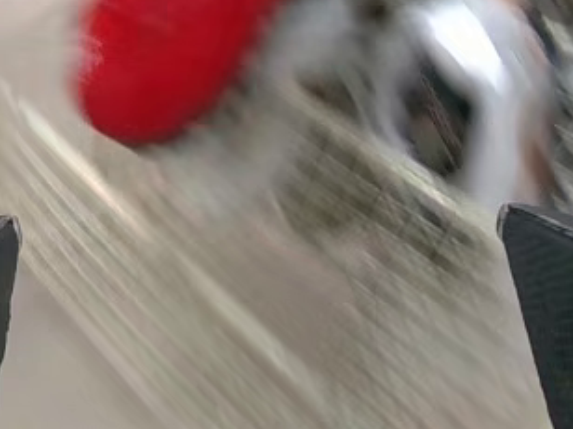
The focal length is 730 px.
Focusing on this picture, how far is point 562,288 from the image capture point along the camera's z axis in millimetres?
93

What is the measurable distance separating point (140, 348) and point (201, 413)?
3.9 cm

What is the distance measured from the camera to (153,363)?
1.030 ft

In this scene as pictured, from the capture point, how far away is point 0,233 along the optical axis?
9.4cm

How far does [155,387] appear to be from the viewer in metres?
0.31

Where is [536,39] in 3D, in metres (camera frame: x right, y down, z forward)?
(0.084, -0.060, 0.254)

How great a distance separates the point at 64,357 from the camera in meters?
0.31

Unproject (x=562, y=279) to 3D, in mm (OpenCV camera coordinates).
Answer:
(33, 8, 92)

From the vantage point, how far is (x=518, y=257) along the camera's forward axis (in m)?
0.10

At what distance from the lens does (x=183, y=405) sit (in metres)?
0.30

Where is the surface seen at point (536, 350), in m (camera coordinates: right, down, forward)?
(0.032, 0.017, 0.100)

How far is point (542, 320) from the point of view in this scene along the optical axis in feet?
0.32

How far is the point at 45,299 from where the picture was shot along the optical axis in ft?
1.05
